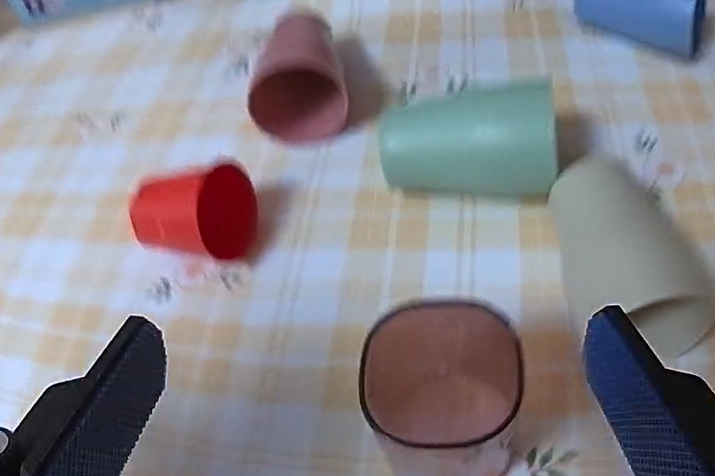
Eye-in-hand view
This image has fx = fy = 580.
> Depth-wise, the red cup at (204, 211) or the beige cup at (624, 253): which comes first? Answer in JSON.
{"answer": "beige cup"}
> What's the grasp width for the red cup at (204, 211)? Give it in inches. Answer in JSON.
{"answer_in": 2.0}
> dist the red cup at (204, 211) to the pink cup at (297, 89)? Give it in inches. Answer in JSON.
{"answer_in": 5.8}
> Sanity check: how long is the red cup at (204, 211) really? Give it in inches. Answer in JSON.
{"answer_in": 3.4}
